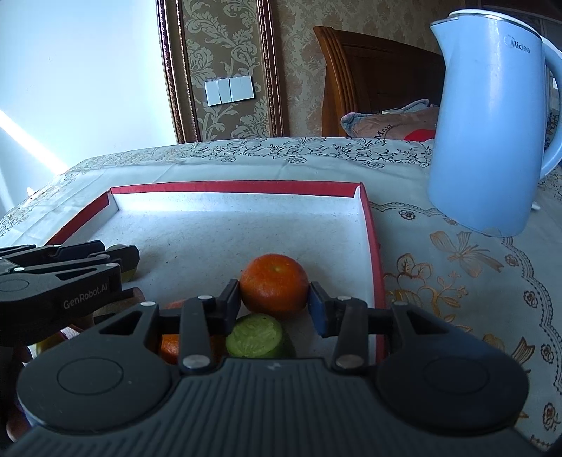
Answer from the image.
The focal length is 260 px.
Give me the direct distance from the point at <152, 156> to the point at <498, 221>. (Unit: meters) Best guess: 0.618 m.
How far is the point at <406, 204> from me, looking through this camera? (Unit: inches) 10.4 in, roughly.
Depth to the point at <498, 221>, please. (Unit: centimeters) Approximately 19.8 cm.
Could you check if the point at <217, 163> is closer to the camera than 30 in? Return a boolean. True
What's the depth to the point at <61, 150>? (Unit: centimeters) About 68.0 cm.
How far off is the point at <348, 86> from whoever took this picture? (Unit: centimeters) The point at <348, 86> sits about 95.9 cm away.
